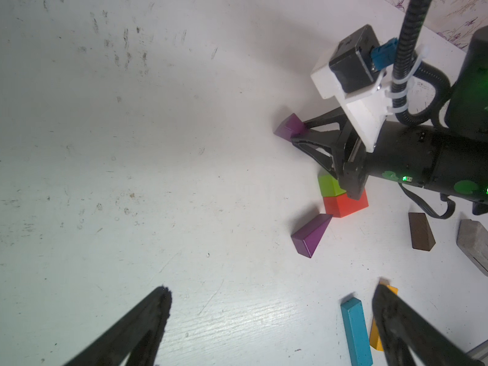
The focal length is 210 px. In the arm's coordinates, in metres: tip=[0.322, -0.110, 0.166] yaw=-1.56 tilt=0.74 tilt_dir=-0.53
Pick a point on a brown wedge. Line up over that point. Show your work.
Brown wedge: at (421, 231)
Spot straight below the gripper: (213, 247)
Gap right in the picture ~ 0.370 m
Gap up in the picture ~ 0.002 m
Picture right, in the arm's axes = (cos(yaw), sin(yaw)) = (cos(-1.56), sin(-1.56)) = (0.011, -1.000)
Picture up, in the arm's axes = (-sin(yaw), cos(yaw)) = (1.000, 0.011)
Move = gap right * picture right + gap up * picture up = 0.370 * (0.011, -1.000) + 0.002 * (1.000, 0.011) = (0.006, -0.370) m
Target = tip + move = (0.322, -0.110) + (0.006, -0.370) = (0.328, -0.480) m
Distance to move = sqrt(0.006**2 + (-0.370)**2) = 0.370 m
Already lined up (within 0.02 m)? 0.370 >= 0.02, so no
